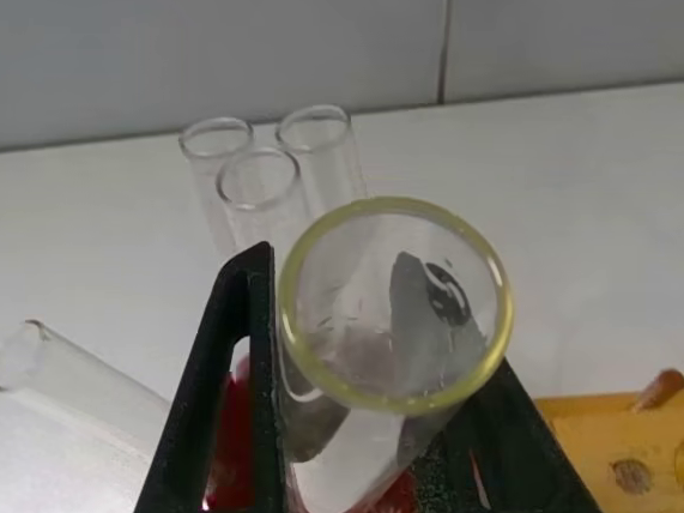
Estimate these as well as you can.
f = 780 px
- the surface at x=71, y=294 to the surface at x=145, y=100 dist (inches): 4.0
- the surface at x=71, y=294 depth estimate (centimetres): 36.0
